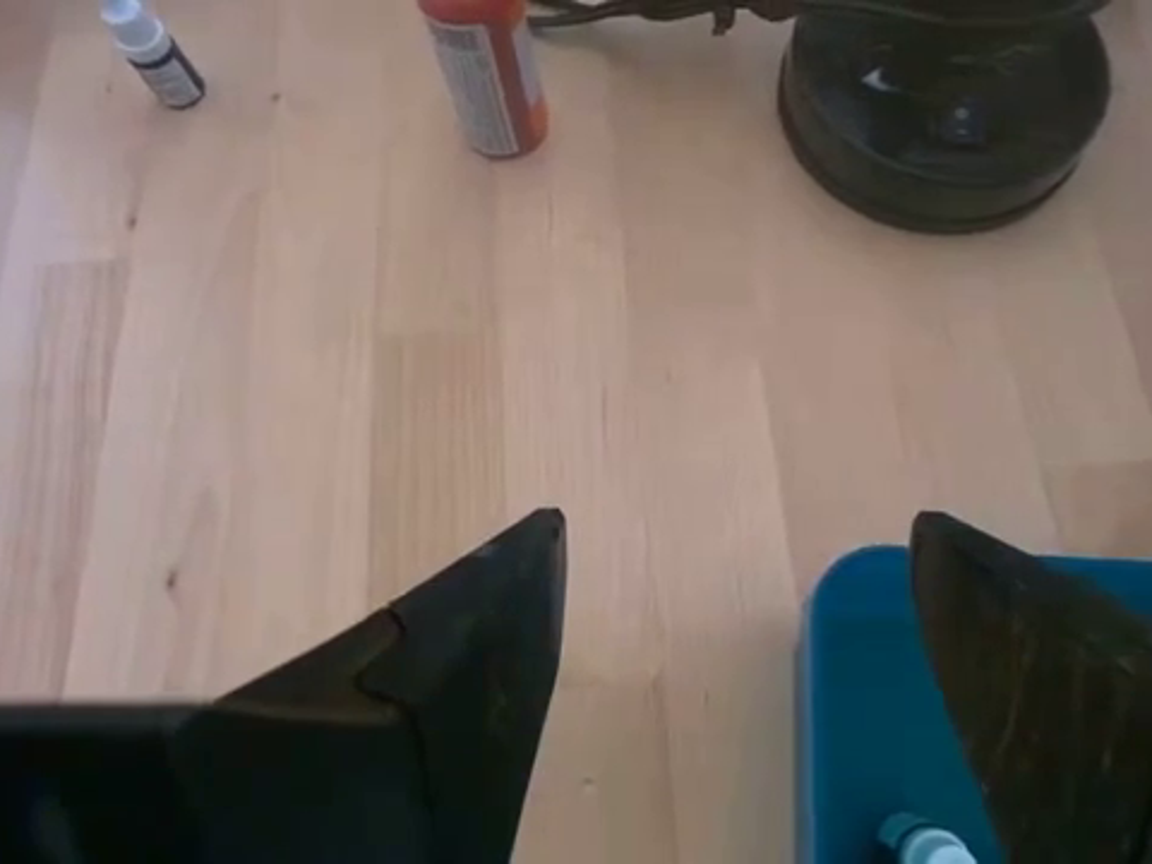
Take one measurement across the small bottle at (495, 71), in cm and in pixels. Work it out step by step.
True size ~ 3.2 cm
Endpoints: (447, 82), (534, 63)
Apparent size = sqrt((534 - 447)**2 + (82 - 63)**2) = 89 px
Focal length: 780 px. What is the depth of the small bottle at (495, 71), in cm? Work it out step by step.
Distance = focal length * true size / apparent size = 780 * 3.2 / 89 = 28.0 cm
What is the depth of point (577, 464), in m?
0.271
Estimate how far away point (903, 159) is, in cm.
28.4
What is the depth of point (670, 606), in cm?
25.5
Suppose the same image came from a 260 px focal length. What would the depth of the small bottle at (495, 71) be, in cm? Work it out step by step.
Distance = focal length * true size / apparent size = 260 * 3.2 / 89 = 9.3 cm
